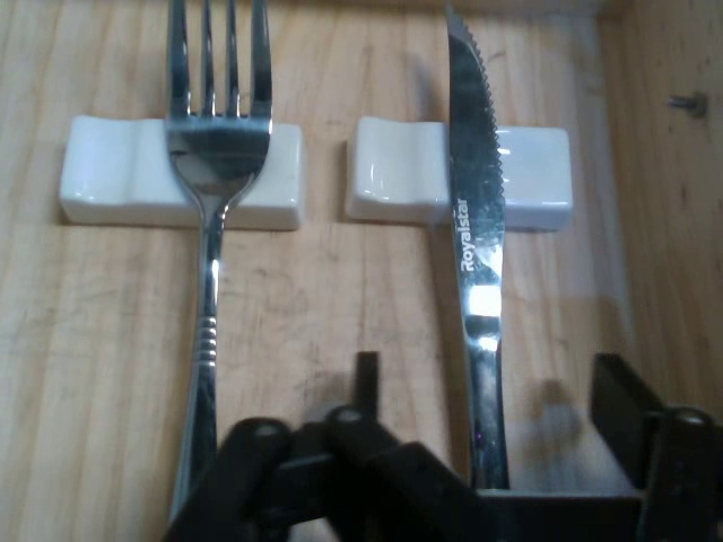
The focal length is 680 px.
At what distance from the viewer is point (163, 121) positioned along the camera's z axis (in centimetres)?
21.8

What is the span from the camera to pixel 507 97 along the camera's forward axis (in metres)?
0.255

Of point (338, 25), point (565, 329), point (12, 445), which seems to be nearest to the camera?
point (12, 445)

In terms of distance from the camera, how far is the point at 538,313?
230 millimetres

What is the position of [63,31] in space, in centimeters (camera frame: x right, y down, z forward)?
(-10.7, -8.6, 24.9)

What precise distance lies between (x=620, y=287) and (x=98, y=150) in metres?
0.176

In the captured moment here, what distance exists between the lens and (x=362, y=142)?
0.744 ft

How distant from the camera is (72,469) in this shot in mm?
198

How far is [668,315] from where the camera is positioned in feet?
0.715

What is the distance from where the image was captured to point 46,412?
20.3 centimetres

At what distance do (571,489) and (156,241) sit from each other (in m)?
0.151

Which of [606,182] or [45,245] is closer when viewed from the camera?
[45,245]

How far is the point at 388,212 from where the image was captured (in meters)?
0.228

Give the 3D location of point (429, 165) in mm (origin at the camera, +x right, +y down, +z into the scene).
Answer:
(22, -35, 226)

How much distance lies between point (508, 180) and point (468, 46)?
0.175ft

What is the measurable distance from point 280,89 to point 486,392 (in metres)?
0.130

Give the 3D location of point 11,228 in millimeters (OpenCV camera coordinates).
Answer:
(-112, -13, 221)

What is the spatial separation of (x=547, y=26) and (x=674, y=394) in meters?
0.146

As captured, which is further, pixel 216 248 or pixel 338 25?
pixel 338 25

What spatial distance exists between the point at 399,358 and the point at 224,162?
8.3 cm

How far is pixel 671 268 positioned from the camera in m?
0.218

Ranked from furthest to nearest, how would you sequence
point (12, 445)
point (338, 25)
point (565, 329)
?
point (338, 25), point (565, 329), point (12, 445)
